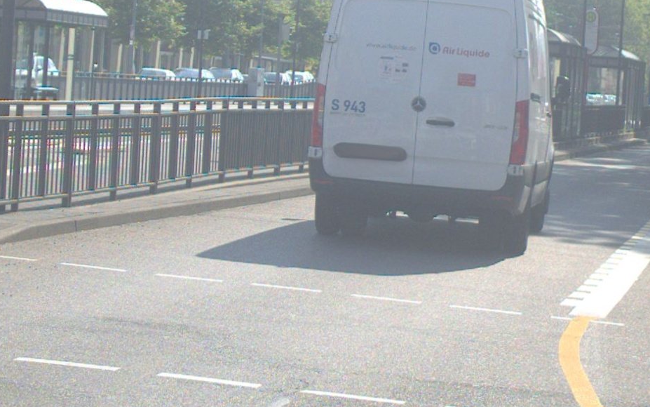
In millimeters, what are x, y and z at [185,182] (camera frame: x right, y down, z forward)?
(-1493, -228, 25745)

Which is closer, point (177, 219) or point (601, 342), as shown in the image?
point (601, 342)

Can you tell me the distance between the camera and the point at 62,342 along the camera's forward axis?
489 inches

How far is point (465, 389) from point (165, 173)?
12505 mm

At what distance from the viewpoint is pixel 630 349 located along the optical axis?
46.9 ft

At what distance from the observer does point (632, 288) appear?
19.1m

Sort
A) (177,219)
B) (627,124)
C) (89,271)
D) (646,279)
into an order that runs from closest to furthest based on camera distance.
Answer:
(89,271) → (646,279) → (177,219) → (627,124)

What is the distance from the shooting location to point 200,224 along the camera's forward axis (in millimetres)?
21452

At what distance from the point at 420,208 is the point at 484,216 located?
59 cm

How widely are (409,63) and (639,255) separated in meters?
3.32

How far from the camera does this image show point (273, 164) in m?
28.5

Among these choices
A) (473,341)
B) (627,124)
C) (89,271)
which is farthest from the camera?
(627,124)

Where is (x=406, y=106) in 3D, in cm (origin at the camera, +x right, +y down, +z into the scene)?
(71, -83, 2084)

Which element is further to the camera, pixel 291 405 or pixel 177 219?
pixel 177 219

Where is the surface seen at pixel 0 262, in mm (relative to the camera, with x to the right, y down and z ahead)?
(-2200, 400, 16260)

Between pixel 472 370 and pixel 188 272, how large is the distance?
4.62 meters

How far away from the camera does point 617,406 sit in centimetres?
1175

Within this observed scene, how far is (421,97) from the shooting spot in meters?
20.8

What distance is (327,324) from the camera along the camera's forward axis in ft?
46.7

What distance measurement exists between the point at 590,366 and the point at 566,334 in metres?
1.61

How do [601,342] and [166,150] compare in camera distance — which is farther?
[166,150]

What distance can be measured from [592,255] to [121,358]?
10.8 m

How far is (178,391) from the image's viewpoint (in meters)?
11.0
